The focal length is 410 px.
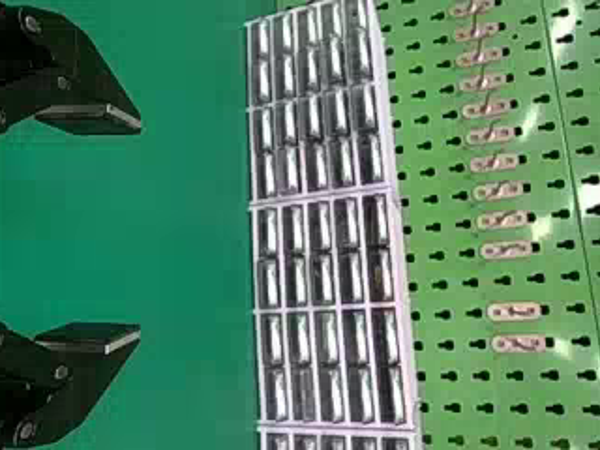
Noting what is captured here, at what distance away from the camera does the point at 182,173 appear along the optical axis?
1.581 feet

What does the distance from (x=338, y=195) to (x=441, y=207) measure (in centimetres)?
21.5

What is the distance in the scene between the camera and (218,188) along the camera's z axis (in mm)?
559

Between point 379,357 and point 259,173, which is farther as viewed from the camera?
point 259,173

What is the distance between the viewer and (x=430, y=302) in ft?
2.23

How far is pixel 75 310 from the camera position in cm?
32.2

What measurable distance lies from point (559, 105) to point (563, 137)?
0.06 m

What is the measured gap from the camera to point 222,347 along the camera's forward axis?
1.715 feet

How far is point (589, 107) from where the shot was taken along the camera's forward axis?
64.0 cm

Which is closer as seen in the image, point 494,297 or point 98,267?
point 98,267

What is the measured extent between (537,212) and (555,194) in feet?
0.14

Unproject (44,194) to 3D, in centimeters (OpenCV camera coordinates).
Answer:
(-19.0, -2.3, 30.6)

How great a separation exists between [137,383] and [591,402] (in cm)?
63.3

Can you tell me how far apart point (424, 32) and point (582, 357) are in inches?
24.33

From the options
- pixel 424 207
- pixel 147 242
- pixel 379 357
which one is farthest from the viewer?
pixel 424 207

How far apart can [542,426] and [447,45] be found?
2.172ft

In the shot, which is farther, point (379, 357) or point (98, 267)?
point (379, 357)

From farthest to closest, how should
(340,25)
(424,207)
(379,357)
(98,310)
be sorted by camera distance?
(424,207)
(340,25)
(379,357)
(98,310)

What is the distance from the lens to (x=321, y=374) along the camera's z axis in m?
0.57

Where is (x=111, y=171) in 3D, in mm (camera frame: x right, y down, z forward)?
(-171, -49, 374)

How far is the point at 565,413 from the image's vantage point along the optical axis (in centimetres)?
59.2

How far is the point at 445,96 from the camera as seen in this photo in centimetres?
72.2

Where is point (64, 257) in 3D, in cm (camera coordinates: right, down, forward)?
(-18.2, 2.5, 31.7)
